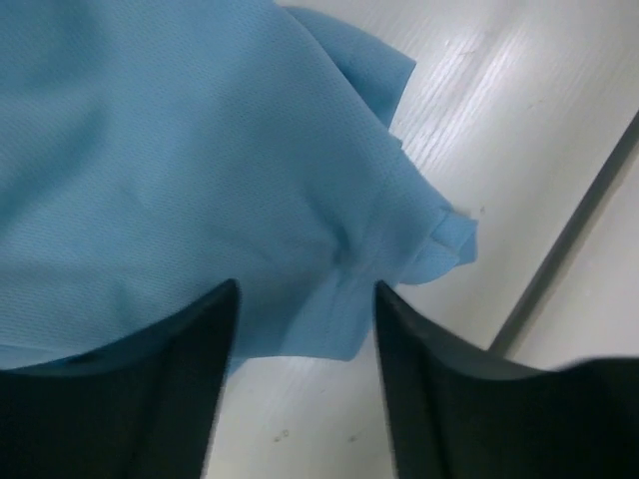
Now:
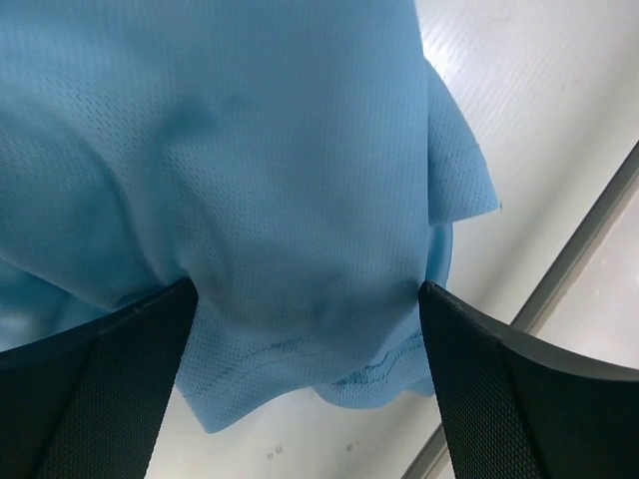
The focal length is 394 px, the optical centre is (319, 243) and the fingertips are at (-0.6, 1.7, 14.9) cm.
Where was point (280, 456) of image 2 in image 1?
[286, 440]
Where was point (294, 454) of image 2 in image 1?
[300, 439]
